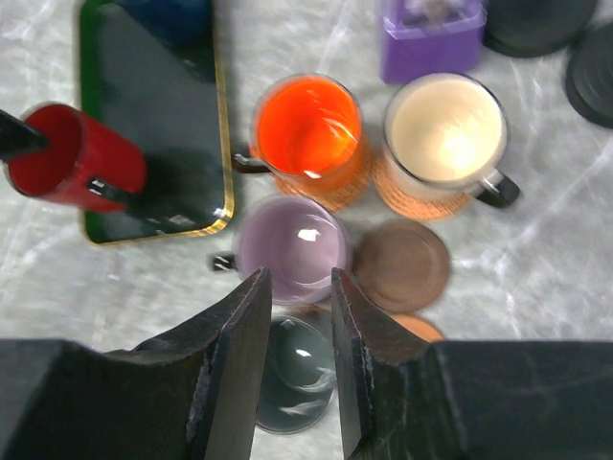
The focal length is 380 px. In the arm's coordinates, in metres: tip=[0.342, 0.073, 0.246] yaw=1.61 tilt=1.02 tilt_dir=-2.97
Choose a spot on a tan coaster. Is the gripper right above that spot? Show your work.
Tan coaster: at (416, 210)
Going straight down, the gripper lands at: (359, 275)
Offset right in the picture ≈ 0.057 m
Offset up in the picture ≈ 0.063 m
Picture right, in the arm's axes = (cos(yaw), sin(yaw)) = (cos(1.61), sin(1.61)) = (-0.039, 0.999)
Picture up, in the arm's axes = (-sin(yaw), cos(yaw)) = (-0.999, -0.039)
Move = offset right × picture right + offset up × picture up = 0.057 × (-0.039, 0.999) + 0.063 × (-0.999, -0.039) = (-0.065, 0.054) m
Target = tip + move = (0.342, 0.073) + (-0.065, 0.054) = (0.277, 0.127) m
Length of the move = √((-0.065)² + 0.054²) = 0.085 m
Lined up (within 0.02 m)? 0.085 ≥ 0.02, so no
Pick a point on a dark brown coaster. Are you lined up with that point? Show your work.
Dark brown coaster: at (400, 265)
Going straight down, the gripper lands at: (359, 275)
Offset right in the picture ≈ 0.040 m
Offset up in the picture ≈ 0.009 m
Picture right, in the arm's axes = (cos(yaw), sin(yaw)) = (cos(1.61), sin(1.61)) = (-0.039, 0.999)
Picture up, in the arm's axes = (-sin(yaw), cos(yaw)) = (-0.999, -0.039)
Move = offset right × picture right + offset up × picture up = 0.040 × (-0.039, 0.999) + 0.009 × (-0.999, -0.039) = (-0.011, 0.040) m
Target = tip + move = (0.342, 0.073) + (-0.011, 0.040) = (0.331, 0.113) m
Length of the move = √((-0.011)² + 0.040²) = 0.041 m
Lined up (within 0.02 m)? 0.041 ≥ 0.02, so no
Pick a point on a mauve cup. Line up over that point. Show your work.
Mauve cup: at (290, 237)
Going straight down, the gripper lands at: (359, 275)
Offset right in the picture ≈ -0.068 m
Offset up in the picture ≈ 0.039 m
Picture right, in the arm's axes = (cos(yaw), sin(yaw)) = (cos(1.61), sin(1.61)) = (-0.039, 0.999)
Picture up, in the arm's axes = (-sin(yaw), cos(yaw)) = (-0.999, -0.039)
Move = offset right × picture right + offset up × picture up = -0.068 × (-0.039, 0.999) + 0.039 × (-0.999, -0.039) = (-0.036, -0.069) m
Target = tip + move = (0.342, 0.073) + (-0.036, -0.069) = (0.306, 0.004) m
Length of the move = √((-0.036)² + (-0.069)²) = 0.078 m
Already lined up (within 0.02 m)? 0.078 ≥ 0.02, so no
